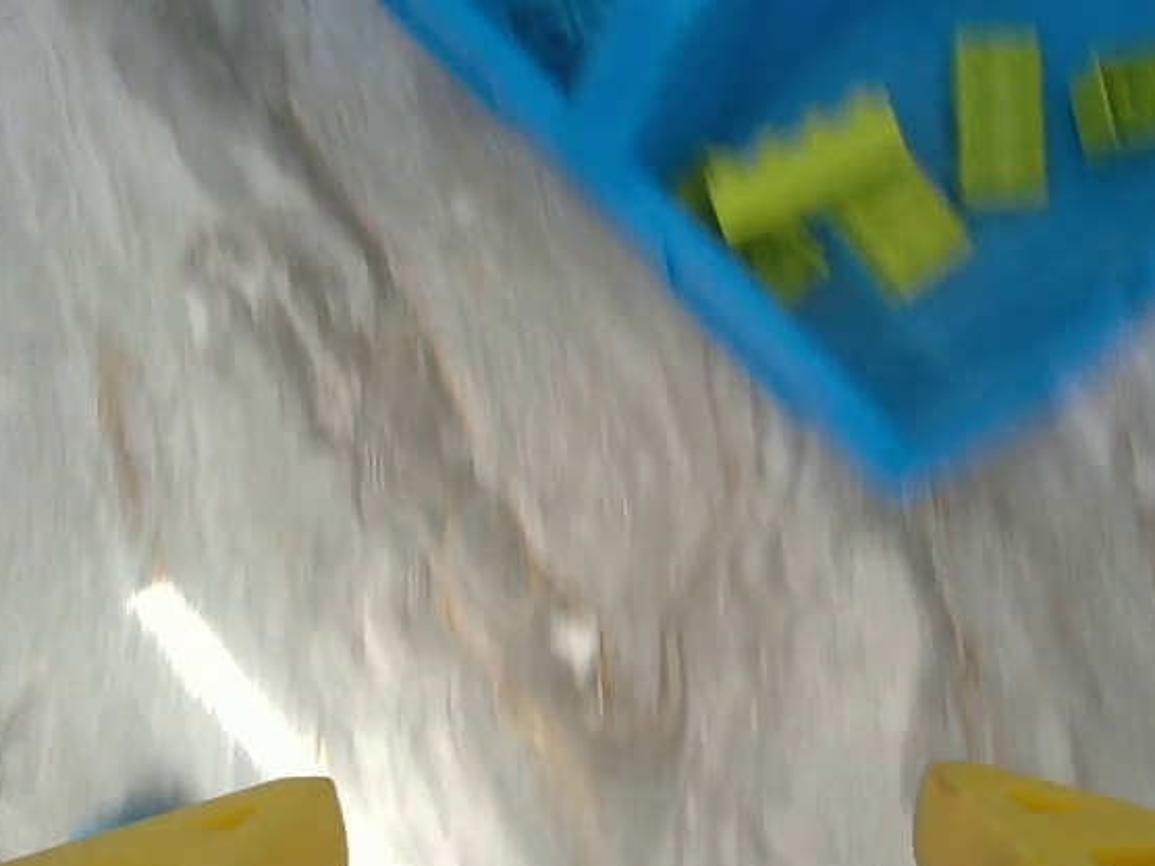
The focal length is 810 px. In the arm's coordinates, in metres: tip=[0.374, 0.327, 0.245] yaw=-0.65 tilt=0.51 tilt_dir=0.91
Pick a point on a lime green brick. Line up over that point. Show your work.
Lime green brick: at (998, 63)
Spot straight below the gripper: (623, 630)
Gap right in the image ≈ 0.148 m
Gap up in the image ≈ 0.215 m
Image right, in the arm's axes = (cos(yaw), sin(yaw)) = (cos(-0.65), sin(-0.65)) = (0.796, -0.605)
Image up, in the arm's axes = (-sin(yaw), cos(yaw)) = (0.605, 0.796)
Move = gap right × image right + gap up × image up = 0.148 × (0.796, -0.605) + 0.215 × (0.605, 0.796) = (0.248, 0.082) m
Target = tip + move = (0.374, 0.327) + (0.248, 0.082) = (0.622, 0.409) m
Distance to move = √(0.248² + 0.082²) = 0.261 m
Lined up already (within 0.02 m)? 0.261 ≥ 0.02, so no
